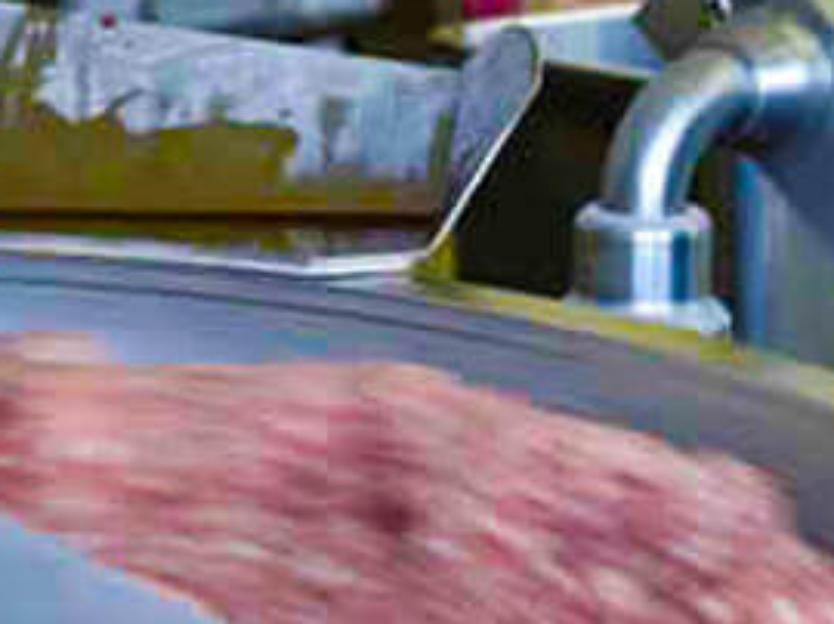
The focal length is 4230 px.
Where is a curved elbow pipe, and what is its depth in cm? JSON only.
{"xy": [668, 152], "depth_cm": 235.7}
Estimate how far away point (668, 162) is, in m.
2.350
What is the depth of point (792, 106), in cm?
260.5
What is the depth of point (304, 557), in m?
1.924
